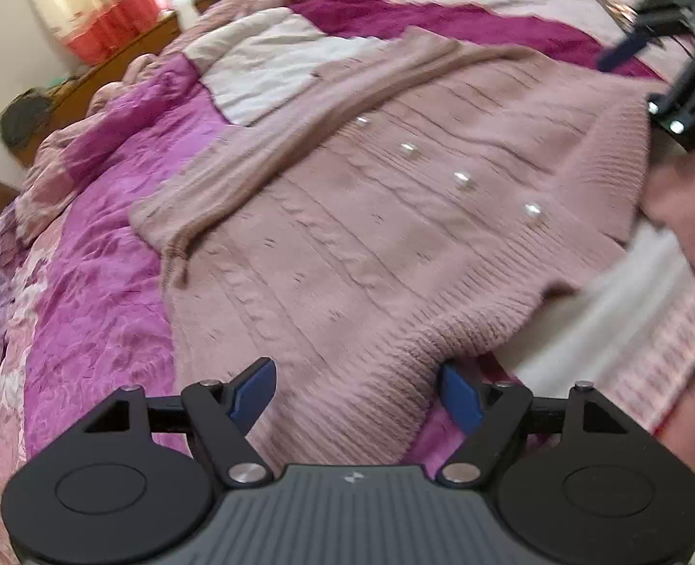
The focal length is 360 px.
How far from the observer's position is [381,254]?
22.9 cm

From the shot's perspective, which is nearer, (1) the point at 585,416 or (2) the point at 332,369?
(1) the point at 585,416

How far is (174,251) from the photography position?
284 millimetres

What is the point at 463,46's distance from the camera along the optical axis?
358 mm

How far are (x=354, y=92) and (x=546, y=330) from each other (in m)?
0.301

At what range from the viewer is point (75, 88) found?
160.2 cm

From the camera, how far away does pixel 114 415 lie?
7.8 cm

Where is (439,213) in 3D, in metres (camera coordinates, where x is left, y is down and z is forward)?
(-0.060, -0.046, 0.232)

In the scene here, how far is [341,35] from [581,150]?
624mm

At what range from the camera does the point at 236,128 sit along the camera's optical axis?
445 millimetres

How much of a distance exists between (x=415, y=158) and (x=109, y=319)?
0.317 meters

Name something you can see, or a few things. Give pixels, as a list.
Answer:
- pink cable-knit cardigan [355, 247]

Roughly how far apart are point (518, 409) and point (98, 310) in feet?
1.252

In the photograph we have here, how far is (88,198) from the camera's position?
609mm

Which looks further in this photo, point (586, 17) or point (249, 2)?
point (249, 2)

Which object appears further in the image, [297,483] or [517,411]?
[517,411]

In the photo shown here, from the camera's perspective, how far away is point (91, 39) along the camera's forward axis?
159.7 centimetres

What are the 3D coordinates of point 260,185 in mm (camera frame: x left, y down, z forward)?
(80, -89, 318)
